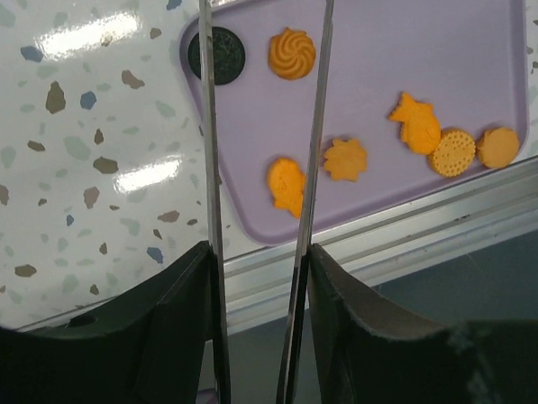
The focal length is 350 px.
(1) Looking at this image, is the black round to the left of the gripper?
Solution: yes
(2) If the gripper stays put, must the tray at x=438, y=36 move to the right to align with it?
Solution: no
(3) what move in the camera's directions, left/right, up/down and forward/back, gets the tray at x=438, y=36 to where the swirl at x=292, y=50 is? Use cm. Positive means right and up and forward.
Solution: (-13.5, -2.4, -2.6)
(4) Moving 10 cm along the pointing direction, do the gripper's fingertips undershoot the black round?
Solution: yes
